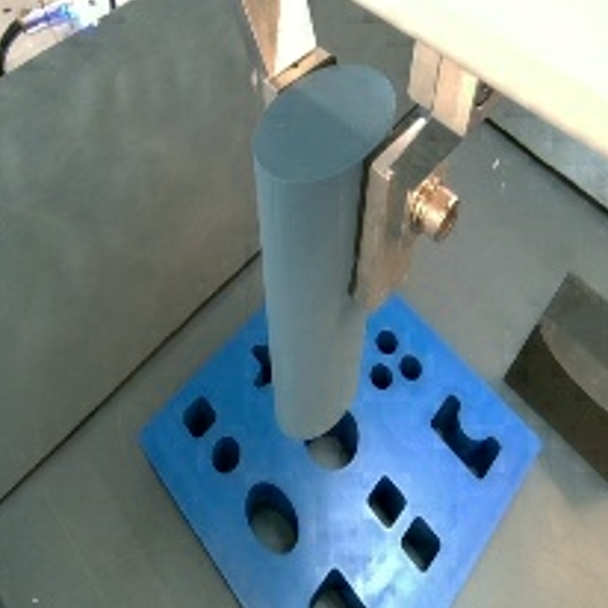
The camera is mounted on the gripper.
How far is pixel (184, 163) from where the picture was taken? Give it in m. 0.439m
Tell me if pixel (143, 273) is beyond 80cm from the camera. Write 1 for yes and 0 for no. 0
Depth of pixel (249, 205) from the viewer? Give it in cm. 48.8cm
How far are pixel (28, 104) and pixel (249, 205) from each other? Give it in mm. 205mm
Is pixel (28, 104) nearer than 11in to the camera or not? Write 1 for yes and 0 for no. 0
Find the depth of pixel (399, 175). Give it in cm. 11.6cm
